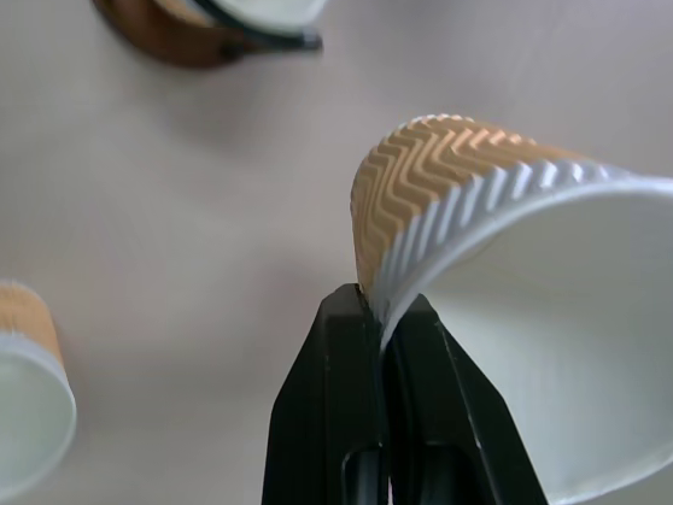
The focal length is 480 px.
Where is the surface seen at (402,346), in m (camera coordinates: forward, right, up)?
(0.069, 0.009, -0.013)

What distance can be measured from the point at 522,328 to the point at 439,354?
57 mm

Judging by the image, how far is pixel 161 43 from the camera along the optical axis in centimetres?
24.7

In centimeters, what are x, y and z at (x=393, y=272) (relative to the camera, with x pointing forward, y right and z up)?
(7.5, 0.9, -0.3)

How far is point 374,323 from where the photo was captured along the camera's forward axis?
0.074 meters

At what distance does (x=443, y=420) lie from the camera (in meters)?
0.062

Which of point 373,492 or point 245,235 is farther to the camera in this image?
point 245,235

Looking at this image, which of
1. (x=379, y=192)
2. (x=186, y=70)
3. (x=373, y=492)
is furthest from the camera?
(x=186, y=70)

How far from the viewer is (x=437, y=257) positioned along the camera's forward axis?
7.2 centimetres

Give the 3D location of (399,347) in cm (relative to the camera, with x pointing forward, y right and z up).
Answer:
(6.9, 0.9, -1.4)

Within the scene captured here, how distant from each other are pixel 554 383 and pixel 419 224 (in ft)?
0.200

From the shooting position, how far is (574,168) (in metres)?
0.070

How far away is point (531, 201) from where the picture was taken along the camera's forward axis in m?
0.067

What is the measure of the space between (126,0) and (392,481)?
0.843ft

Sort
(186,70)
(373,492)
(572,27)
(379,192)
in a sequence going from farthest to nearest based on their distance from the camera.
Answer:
1. (572,27)
2. (186,70)
3. (379,192)
4. (373,492)

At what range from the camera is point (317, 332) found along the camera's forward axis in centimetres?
7.3

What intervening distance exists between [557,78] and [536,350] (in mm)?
389

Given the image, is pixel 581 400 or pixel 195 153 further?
pixel 195 153

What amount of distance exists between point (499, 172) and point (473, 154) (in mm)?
12

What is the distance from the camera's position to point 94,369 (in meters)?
0.295

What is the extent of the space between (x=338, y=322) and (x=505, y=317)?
6.2 centimetres

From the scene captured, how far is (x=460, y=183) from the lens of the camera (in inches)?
2.94

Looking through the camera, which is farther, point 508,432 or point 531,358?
point 531,358
